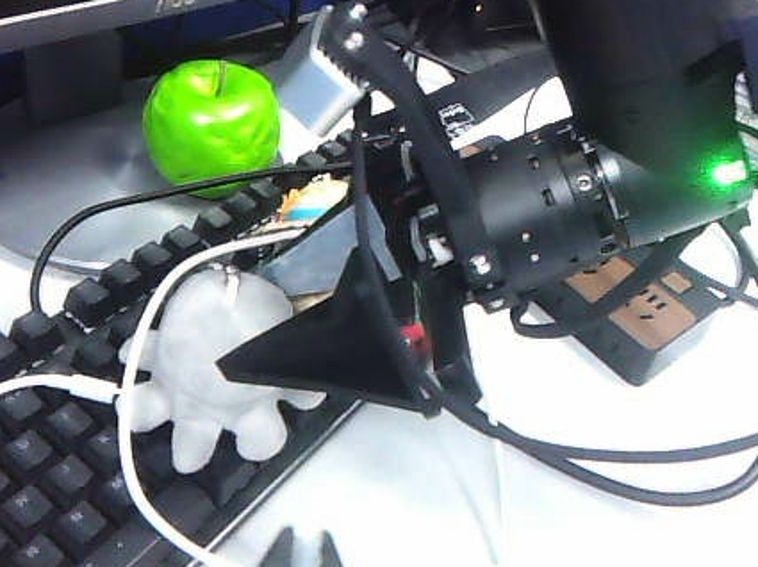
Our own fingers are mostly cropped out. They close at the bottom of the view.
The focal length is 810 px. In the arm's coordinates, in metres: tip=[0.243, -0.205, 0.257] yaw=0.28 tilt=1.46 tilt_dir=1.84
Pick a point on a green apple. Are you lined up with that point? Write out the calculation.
Green apple: at (209, 109)
Where the gripper would land if it went straight down: below the image
Gap right in the image ≈ -0.083 m
Gap up in the image ≈ 0.354 m
Image right, in the arm's axes = (cos(yaw), sin(yaw)) = (cos(0.28), sin(0.28)) = (0.961, 0.276)
Image up, in the arm's axes = (-sin(yaw), cos(yaw)) = (-0.276, 0.961)
Move = gap right * image right + gap up * image up = -0.083 * (0.961, 0.276) + 0.354 * (-0.276, 0.961) = (-0.177, 0.317) m
Goal = tip + move = (0.243, -0.205) + (-0.177, 0.317) = (0.066, 0.112) m
Length of the move = sqrt((-0.177)^2 + 0.317^2) = 0.363 m
Lined up (within 0.02 m)? 0.363 >= 0.02, so no
